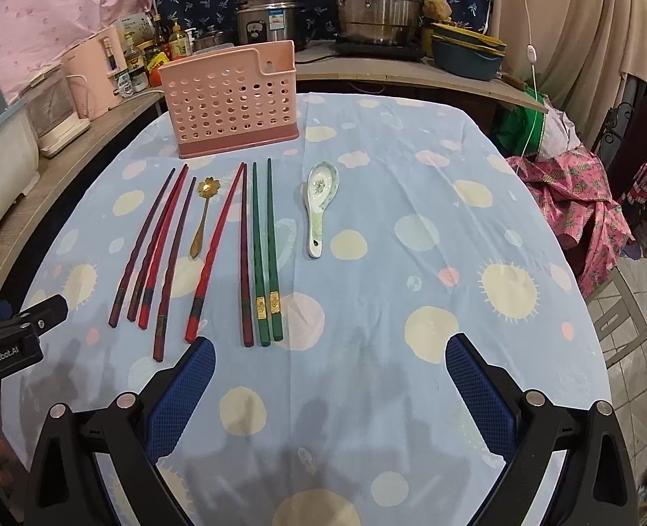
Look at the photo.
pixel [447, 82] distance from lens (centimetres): 55.9
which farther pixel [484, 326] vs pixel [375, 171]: pixel [375, 171]
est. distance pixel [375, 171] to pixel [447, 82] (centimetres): 47.7
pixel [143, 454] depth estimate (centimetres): 4.6
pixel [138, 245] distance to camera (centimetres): 26.5
